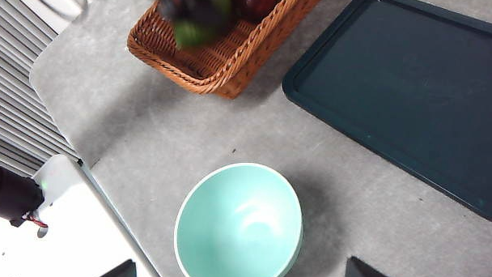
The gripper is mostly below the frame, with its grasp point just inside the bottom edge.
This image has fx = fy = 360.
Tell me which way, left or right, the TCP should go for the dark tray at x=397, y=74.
right
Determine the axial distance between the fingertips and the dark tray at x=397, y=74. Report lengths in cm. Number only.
27.9
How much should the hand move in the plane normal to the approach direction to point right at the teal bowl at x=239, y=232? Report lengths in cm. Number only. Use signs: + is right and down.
[-0.3, 10.9]
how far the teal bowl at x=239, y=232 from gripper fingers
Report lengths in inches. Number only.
9.7
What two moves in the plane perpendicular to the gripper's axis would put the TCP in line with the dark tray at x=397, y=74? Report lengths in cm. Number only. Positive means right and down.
[15.7, -4.0]
